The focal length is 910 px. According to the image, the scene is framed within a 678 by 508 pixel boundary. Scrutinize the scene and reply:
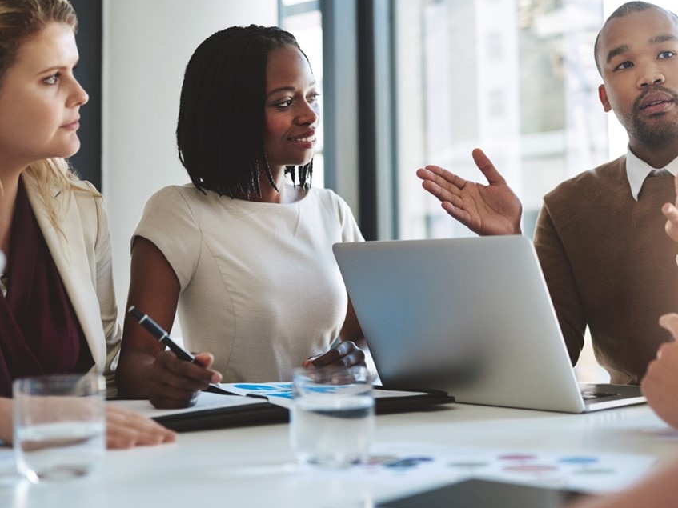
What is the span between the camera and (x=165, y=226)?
1986mm

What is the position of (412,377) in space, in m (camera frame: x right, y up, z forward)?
(0.12, -0.20, 1.46)

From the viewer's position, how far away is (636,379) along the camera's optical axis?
1.97m

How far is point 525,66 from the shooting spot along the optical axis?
300 cm

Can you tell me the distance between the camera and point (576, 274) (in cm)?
207

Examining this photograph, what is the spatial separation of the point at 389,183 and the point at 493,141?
20.5 inches

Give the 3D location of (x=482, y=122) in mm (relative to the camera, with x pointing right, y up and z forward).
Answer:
(499, 457, 3171)

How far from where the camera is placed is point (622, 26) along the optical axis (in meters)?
2.05

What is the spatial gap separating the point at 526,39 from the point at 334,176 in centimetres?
91

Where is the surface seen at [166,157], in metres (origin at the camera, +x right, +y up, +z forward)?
(-0.64, 0.36, 3.41)

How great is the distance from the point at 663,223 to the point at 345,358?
30.0 inches

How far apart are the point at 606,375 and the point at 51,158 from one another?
1708mm

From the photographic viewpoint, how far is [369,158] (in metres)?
3.52

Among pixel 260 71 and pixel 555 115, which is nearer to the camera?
pixel 260 71

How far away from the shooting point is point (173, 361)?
4.34 feet

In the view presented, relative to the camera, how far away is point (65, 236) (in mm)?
1772

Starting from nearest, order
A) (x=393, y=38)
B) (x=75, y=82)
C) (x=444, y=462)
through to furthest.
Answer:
(x=444, y=462)
(x=75, y=82)
(x=393, y=38)

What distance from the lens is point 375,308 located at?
4.69ft

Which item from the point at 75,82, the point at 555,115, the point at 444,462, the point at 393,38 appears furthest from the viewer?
the point at 393,38

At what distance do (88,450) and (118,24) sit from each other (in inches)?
109

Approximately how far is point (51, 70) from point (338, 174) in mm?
1802

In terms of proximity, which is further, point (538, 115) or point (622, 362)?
point (538, 115)

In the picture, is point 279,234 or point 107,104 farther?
point 107,104
